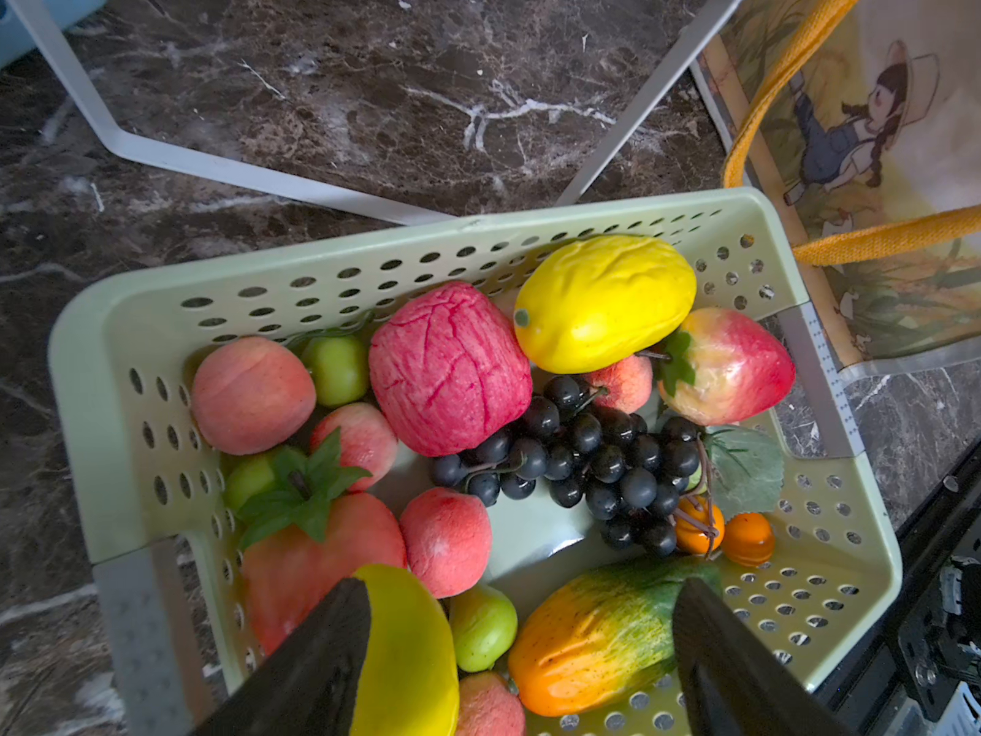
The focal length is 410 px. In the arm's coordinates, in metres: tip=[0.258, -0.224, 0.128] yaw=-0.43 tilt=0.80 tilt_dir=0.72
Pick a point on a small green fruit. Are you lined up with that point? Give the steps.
Small green fruit: pixel (482, 617)
Going straight down, the gripper lands at: (440, 555)
Offset right in the image ≈ 0.023 m
Offset up in the image ≈ -0.026 m
Image right, in the arm's axes = (cos(yaw), sin(yaw)) = (cos(-0.43), sin(-0.43)) = (0.909, -0.417)
Image up, in the arm's axes = (-sin(yaw), cos(yaw)) = (0.417, 0.909)
Move = offset right × image right + offset up × image up = 0.023 × (0.909, -0.417) + (-0.026) × (0.417, 0.909) = (0.010, -0.033) m
Target = tip + move = (0.258, -0.224) + (0.010, -0.033) = (0.268, -0.257) m
Distance to move = √(0.010² + (-0.033)²) = 0.034 m
Lined up (within 0.02 m)? 0.034 ≥ 0.02, so no
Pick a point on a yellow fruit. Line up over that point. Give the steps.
Yellow fruit: pixel (608, 295)
Going straight down, the gripper lands at: (440, 555)
Offset right in the image ≈ 0.048 m
Offset up in the image ≈ 0.090 m
Image right, in the arm's axes = (cos(yaw), sin(yaw)) = (cos(-0.43), sin(-0.43)) = (0.909, -0.417)
Image up, in the arm's axes = (-sin(yaw), cos(yaw)) = (0.417, 0.909)
Move = offset right × image right + offset up × image up = 0.048 × (0.909, -0.417) + 0.090 × (0.417, 0.909) = (0.081, 0.062) m
Target = tip + move = (0.258, -0.224) + (0.081, 0.062) = (0.339, -0.162) m
Distance to move = √(0.081² + 0.062²) = 0.102 m
Lined up before the move (within 0.02 m)? 0.102 ≥ 0.02, so no
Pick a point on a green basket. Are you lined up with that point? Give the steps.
Green basket: pixel (134, 333)
Going straight down, the gripper lands at: (440, 555)
Offset right in the image ≈ -0.096 m
Offset up in the image ≈ 0.065 m
Image right, in the arm's axes = (cos(yaw), sin(yaw)) = (cos(-0.43), sin(-0.43)) = (0.909, -0.417)
Image up, in the arm's axes = (-sin(yaw), cos(yaw)) = (0.417, 0.909)
Move = offset right × image right + offset up × image up = -0.096 × (0.909, -0.417) + 0.065 × (0.417, 0.909) = (-0.060, 0.099) m
Target = tip + move = (0.258, -0.224) + (-0.060, 0.099) = (0.198, -0.125) m
Distance to move = √((-0.060)² + 0.099²) = 0.116 m
Lined up (within 0.02 m)? 0.116 ≥ 0.02, so no
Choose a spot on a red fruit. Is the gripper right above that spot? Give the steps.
Red fruit: pixel (367, 435)
Going straight down, the gripper lands at: (440, 555)
Offset right in the image ≈ -0.030 m
Offset up in the image ≈ 0.044 m
Image right, in the arm's axes = (cos(yaw), sin(yaw)) = (cos(-0.43), sin(-0.43)) = (0.909, -0.417)
Image up, in the arm's axes = (-sin(yaw), cos(yaw)) = (0.417, 0.909)
Move = offset right × image right + offset up × image up = -0.030 × (0.909, -0.417) + 0.044 × (0.417, 0.909) = (-0.009, 0.053) m
Target = tip + move = (0.258, -0.224) + (-0.009, 0.053) = (0.249, -0.171) m
Distance to move = √((-0.009)² + 0.053²) = 0.054 m
Lined up (within 0.02 m)? 0.054 ≥ 0.02, so no
